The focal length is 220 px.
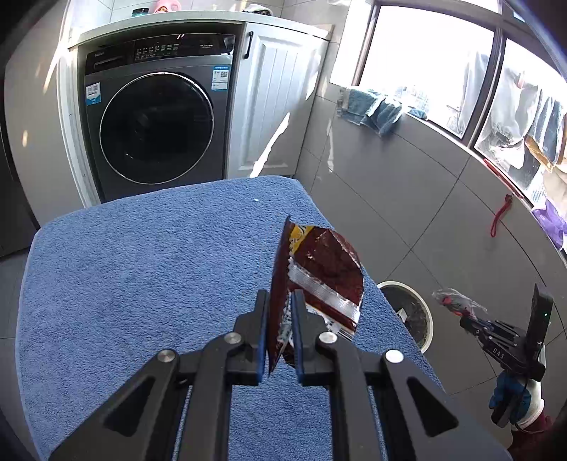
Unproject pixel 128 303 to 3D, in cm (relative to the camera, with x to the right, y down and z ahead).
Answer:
(-18.9, 8.0, 21.3)

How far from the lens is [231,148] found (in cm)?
92.9

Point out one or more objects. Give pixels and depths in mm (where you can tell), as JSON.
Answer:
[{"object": "dark red snack wrapper", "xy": [319, 270]}, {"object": "blue towel", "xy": [142, 270], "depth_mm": 250}]

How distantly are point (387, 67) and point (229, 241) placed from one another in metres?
0.976

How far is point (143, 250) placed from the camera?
0.270 metres

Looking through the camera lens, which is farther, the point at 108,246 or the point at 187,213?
the point at 187,213

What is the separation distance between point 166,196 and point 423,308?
0.733m

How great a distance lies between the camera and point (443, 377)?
530 millimetres

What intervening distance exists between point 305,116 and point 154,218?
924 millimetres

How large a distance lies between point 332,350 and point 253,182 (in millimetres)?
397

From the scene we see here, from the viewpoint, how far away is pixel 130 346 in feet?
0.585

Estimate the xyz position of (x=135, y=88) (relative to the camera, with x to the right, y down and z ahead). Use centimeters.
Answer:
(-50.8, -52.7, 49.7)

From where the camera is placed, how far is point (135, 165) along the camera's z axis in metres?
0.712

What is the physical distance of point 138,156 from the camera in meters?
0.691

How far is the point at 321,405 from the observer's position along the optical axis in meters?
0.179

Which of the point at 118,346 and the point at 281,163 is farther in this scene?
the point at 281,163

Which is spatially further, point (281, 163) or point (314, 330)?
point (281, 163)

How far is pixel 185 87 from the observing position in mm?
592
